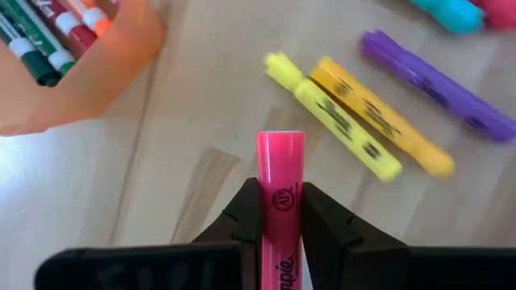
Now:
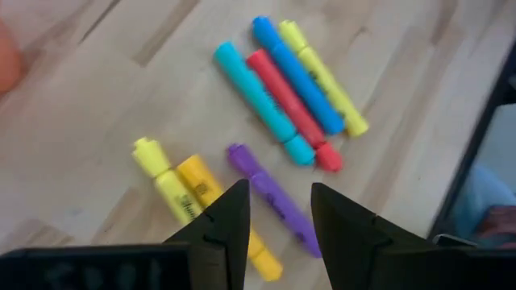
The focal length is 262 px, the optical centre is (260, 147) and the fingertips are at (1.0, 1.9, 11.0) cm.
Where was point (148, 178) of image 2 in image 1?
[287, 91]
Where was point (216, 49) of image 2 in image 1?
out of view
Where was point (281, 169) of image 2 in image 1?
[432, 47]
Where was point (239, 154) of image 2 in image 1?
[375, 42]
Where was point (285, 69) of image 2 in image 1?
out of view
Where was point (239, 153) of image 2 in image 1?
[375, 42]
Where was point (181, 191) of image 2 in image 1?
[320, 97]
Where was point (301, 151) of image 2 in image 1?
[460, 13]
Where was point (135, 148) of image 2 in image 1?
[267, 66]
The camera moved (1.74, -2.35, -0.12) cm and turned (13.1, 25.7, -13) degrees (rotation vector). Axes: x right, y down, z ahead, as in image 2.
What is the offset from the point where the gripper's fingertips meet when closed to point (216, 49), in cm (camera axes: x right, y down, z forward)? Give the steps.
In image 1: out of view, so can't triangulate
Depth by eye ≈ 20.7 cm
Right of the camera = (x - centre x) · depth / focal length = (216 - 260) · 20.7 / 262 = -3.5 cm
Down from the camera = (y - centre y) · depth / focal length = (49 - 147) · 20.7 / 262 = -7.7 cm
From the fingertips = (right, down, depth) - fingertips = (-3.5, -7.7, 20.7) - (1.0, 1.9, 11.0) = (-4.5, -9.6, 9.7) cm
Would the fingertips close on that exact spot? no
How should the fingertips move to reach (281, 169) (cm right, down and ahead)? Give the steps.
In image 1: (432, 47)
Lens distortion: small
Corrected for the turn = (432, 47) rotated by (-13.1, -25.7, 13) degrees = (300, 143)
Disparity in y = 143 - 169 = -26 px
Pixels from centre = 143 - 147 = -4 px
Depth = (focal length · move down - pixels from centre · move ahead) / disparity = (262 · (-2.35) - (-4) · (-0.12)) / (-26) = (-615.7 - 0.48) / (-26) = -616.18 / (-26) = 23.7 cm
Right of the camera = (x - centre x) · depth / focal length = (281 - 260) · 23.7 / 262 = 1.9 cm
Down from the camera = (y - centre y) · depth / focal length = (169 - 147) · 23.7 / 262 = 2.0 cm
From the fingertips = (right, down, depth) - fingertips = (1.9, 2.0, 23.7) - (1.0, 1.9, 11.0) = (0.9, 0.1, 12.7) cm
Would the fingertips close on that exact spot? no
